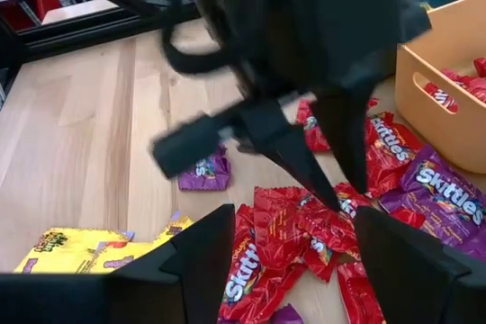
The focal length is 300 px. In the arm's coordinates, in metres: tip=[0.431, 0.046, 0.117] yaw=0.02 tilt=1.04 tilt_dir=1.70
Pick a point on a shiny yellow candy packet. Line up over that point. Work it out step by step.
Shiny yellow candy packet: pixel (61, 255)
Where the gripper would land: (317, 299)
Error right in the image ≈ -0.198 m
Error up in the image ≈ 0.033 m
Image right, in the arm's axes = (cos(yaw), sin(yaw)) = (cos(0.02), sin(0.02)) = (1.000, 0.020)
Image up, in the arm's axes = (-sin(yaw), cos(yaw)) = (-0.020, 1.000)
Move = error right × image right + error up × image up = -0.198 × (1.000, 0.020) + 0.033 × (-0.020, 1.000) = (-0.199, 0.029) m
New position = tip + move = (0.431, 0.046) + (-0.199, 0.029) = (0.232, 0.075) m
Distance to move = √((-0.199)² + 0.029²) = 0.201 m
Lined up to begin with (within 0.02 m)? 0.201 ≥ 0.02, so no
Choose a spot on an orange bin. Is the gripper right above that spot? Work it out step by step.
Orange bin: pixel (485, 139)
Where the gripper would land: (317, 299)
Error right in the image ≈ 0.128 m
Error up in the image ≈ 0.087 m
Image right, in the arm's axes = (cos(yaw), sin(yaw)) = (cos(0.02), sin(0.02)) = (1.000, 0.020)
Image up, in the arm's axes = (-sin(yaw), cos(yaw)) = (-0.020, 1.000)
Move = error right × image right + error up × image up = 0.128 × (1.000, 0.020) + 0.087 × (-0.020, 1.000) = (0.126, 0.090) m
New position = tip + move = (0.431, 0.046) + (0.126, 0.090) = (0.557, 0.136) m
Distance to move = √(0.126² + 0.090²) = 0.155 m
Lined up (within 0.02 m)? 0.155 ≥ 0.02, so no
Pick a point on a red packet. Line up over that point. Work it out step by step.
Red packet: pixel (359, 298)
Where the gripper would land: (317, 299)
Error right in the image ≈ 0.028 m
Error up in the image ≈ -0.003 m
Image right, in the arm's axes = (cos(yaw), sin(yaw)) = (cos(0.02), sin(0.02)) = (1.000, 0.020)
Image up, in the arm's axes = (-sin(yaw), cos(yaw)) = (-0.020, 1.000)
Move = error right × image right + error up × image up = 0.028 × (1.000, 0.020) + (-0.003) × (-0.020, 1.000) = (0.028, -0.002) m
New position = tip + move = (0.431, 0.046) + (0.028, -0.002) = (0.459, 0.044) m
Distance to move = √(0.028² + (-0.002)²) = 0.028 m
Lined up to begin with (within 0.02 m)? 0.028 ≥ 0.02, so no
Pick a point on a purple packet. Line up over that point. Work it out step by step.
Purple packet: pixel (464, 215)
Where the gripper would land: (317, 299)
Error right in the image ≈ 0.115 m
Error up in the image ≈ 0.053 m
Image right, in the arm's axes = (cos(yaw), sin(yaw)) = (cos(0.02), sin(0.02)) = (1.000, 0.020)
Image up, in the arm's axes = (-sin(yaw), cos(yaw)) = (-0.020, 1.000)
Move = error right × image right + error up × image up = 0.115 × (1.000, 0.020) + 0.053 × (-0.020, 1.000) = (0.114, 0.055) m
New position = tip + move = (0.431, 0.046) + (0.114, 0.055) = (0.545, 0.101) m
Distance to move = √(0.114² + 0.055²) = 0.127 m
Lined up to begin with (within 0.02 m)? 0.127 ≥ 0.02, so no
